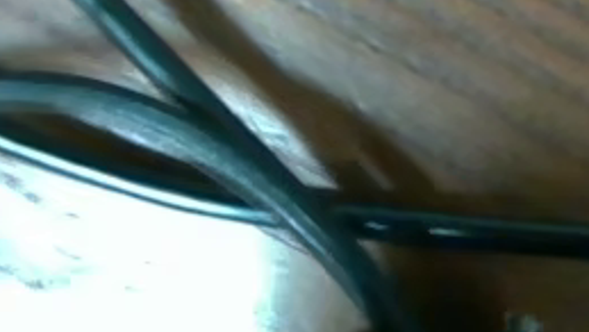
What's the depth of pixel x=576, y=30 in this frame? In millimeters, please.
87 millimeters.
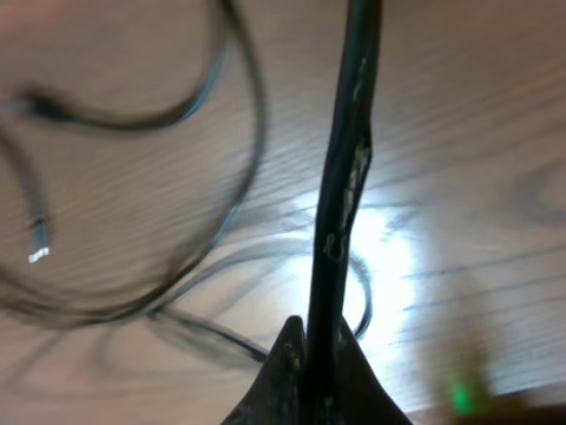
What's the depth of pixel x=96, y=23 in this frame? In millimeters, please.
205 millimeters.
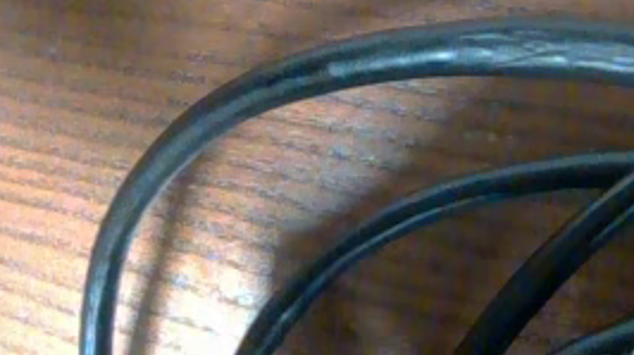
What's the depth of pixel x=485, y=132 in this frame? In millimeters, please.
99 millimeters.
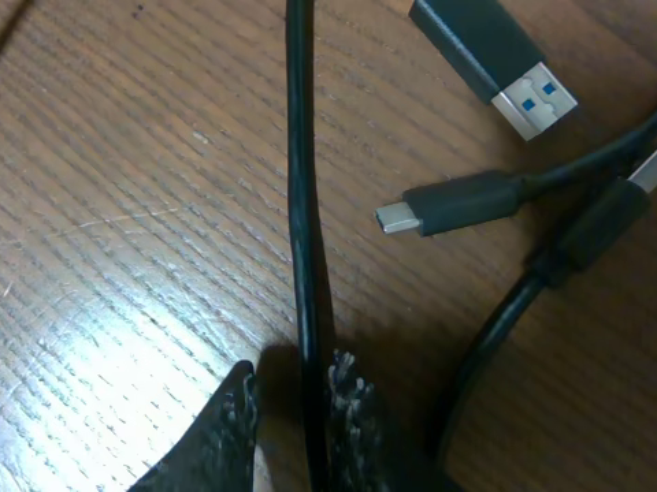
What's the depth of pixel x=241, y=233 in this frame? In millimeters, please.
102 millimeters.
